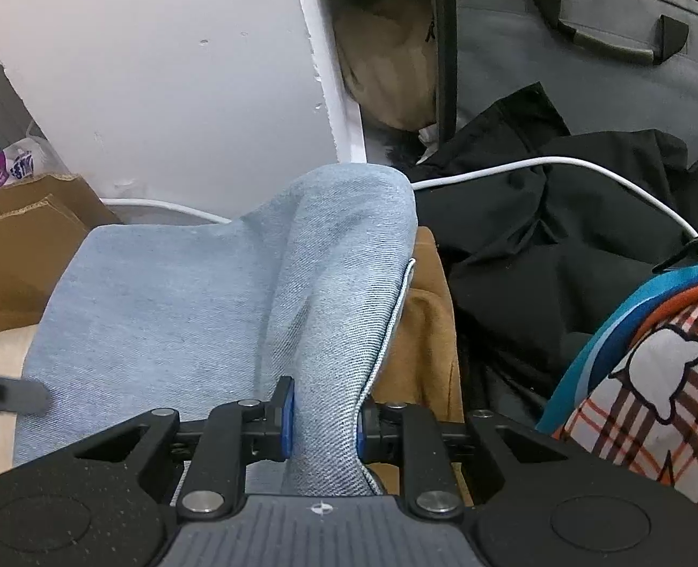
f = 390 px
1. the depth at the spot at pixel (550,136)? Use cm. Answer in JSON.
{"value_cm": 37.3}
2. Give the depth of the spot at pixel (138,209) relative to the camera. Use cm. Answer in JSON.
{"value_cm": 31.9}
3. Which is the far one, the spot at pixel (414,440) or the spot at pixel (188,199)? Answer in JSON.
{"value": "spot at pixel (188,199)"}
4. For this image, is the spot at pixel (645,136) less than 20 centimeters away from the camera? Answer in JSON.
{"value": false}
5. So how far away from us is the spot at pixel (354,564) in this picture? Use cm. Answer in JSON.
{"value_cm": 4.4}
6. please estimate depth for the spot at pixel (329,445)
Use cm. Answer in JSON.
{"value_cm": 10.0}
7. distance from the spot at pixel (645,136) to the spot at pixel (329,445)? Use cm. Answer in JSON.
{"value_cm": 43.3}
